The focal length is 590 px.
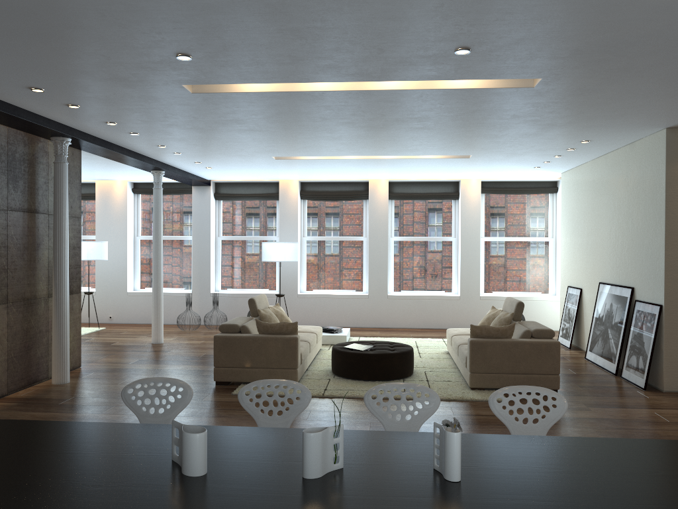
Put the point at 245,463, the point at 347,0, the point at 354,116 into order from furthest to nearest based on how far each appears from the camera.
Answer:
1. the point at 354,116
2. the point at 347,0
3. the point at 245,463

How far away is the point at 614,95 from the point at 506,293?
23.5 ft

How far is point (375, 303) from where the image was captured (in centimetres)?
1193

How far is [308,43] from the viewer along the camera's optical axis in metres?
3.97

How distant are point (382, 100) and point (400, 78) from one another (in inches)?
28.1

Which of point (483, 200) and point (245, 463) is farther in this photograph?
point (483, 200)

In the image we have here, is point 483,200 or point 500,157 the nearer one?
point 500,157

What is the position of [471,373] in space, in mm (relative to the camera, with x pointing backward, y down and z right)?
(-6639, 1344, 1501)

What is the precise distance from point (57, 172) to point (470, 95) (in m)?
4.78

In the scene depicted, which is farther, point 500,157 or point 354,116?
point 500,157

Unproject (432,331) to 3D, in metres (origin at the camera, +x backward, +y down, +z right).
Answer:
(-11.45, 1.50, 1.81)

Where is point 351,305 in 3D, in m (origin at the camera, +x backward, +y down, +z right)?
(-11.97, 1.03, 0.26)

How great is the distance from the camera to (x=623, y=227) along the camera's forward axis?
25.7ft

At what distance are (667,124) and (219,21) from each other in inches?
206

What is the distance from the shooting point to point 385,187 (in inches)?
468

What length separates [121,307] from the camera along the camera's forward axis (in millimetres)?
12373

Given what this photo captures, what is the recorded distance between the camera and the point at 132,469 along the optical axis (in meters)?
2.33

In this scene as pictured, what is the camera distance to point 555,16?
137 inches

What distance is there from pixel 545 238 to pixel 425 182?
2.69 m

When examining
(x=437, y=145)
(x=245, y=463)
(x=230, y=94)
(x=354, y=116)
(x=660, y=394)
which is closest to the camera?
(x=245, y=463)

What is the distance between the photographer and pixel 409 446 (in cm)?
262

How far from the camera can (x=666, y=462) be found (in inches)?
95.6

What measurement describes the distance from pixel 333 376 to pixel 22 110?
452cm
